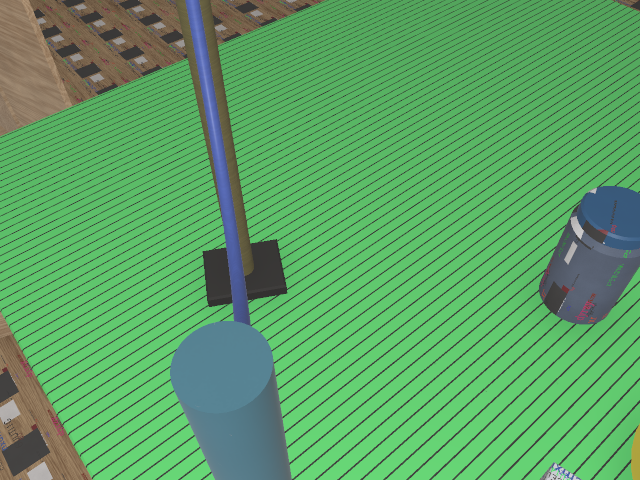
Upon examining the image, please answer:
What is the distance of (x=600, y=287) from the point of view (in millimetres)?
501

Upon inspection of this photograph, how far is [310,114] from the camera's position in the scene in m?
0.771

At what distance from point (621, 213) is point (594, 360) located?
0.143 metres

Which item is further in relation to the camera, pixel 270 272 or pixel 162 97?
pixel 162 97

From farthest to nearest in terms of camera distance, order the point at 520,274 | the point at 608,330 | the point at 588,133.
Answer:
1. the point at 588,133
2. the point at 520,274
3. the point at 608,330

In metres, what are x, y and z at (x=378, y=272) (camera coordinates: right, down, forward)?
(0.061, 0.034, 0.597)

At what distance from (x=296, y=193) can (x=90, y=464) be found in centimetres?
35.1

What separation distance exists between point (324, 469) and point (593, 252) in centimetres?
28.4

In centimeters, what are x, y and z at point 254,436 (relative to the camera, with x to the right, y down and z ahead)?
(-1.6, 4.8, 14.1)

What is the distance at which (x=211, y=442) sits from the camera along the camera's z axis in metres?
0.140

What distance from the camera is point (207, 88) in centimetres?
37.6

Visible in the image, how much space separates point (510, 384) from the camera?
513mm

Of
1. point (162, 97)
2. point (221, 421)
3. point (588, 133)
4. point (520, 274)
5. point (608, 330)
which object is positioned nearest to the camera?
point (221, 421)

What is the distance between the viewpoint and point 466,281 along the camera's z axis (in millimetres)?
588

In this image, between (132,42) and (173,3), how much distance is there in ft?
1.249

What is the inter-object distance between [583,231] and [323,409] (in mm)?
268

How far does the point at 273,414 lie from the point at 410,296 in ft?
1.461

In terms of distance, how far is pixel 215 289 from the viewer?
0.568 metres

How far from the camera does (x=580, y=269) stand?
19.61 inches

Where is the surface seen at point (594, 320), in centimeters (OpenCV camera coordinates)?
(25.8, 7.6, 54.1)

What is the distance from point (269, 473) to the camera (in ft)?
0.536

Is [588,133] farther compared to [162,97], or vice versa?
[162,97]

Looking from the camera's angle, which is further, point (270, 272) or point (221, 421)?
point (270, 272)
